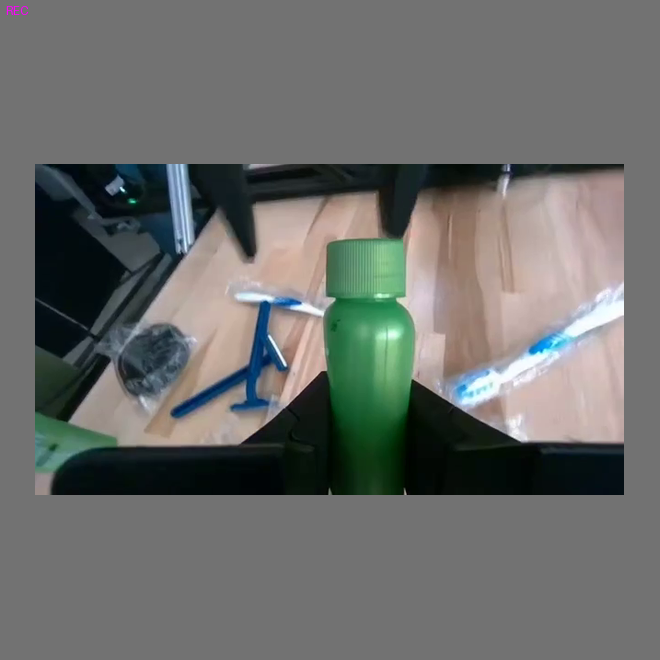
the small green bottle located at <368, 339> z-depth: 2.9 inches
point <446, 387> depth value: 8.9 inches
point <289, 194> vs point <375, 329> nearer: point <375, 329>
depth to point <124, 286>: 77.3 inches
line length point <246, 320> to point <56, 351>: 75.1 inches
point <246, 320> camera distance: 12.8 inches
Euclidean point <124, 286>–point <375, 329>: 93.6 inches
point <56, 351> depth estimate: 62.9 inches
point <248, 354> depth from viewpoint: 11.7 inches
